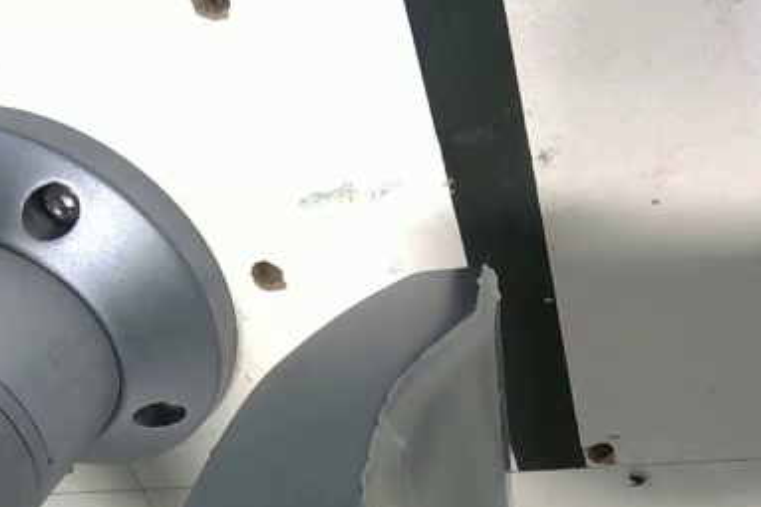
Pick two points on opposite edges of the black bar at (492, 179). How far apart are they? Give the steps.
Physical size ≈ 2.0 cm
Opposite edges: (450, 187), (534, 172)
Apparent size = √((534 − 450)² + (187 − 172)²) = 85 px
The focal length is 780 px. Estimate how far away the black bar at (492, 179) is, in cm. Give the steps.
Distance from the camera = focal length × physical size / apparent size = 780 × 2.0 / 85 = 18.4 cm
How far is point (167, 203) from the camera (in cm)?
18.7
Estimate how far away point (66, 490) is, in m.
0.259
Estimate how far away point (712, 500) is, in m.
0.227
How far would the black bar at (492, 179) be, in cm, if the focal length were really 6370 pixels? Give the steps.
Distance from the camera = focal length × physical size / apparent size = 6370 × 2.0 / 85 = 149.9 cm
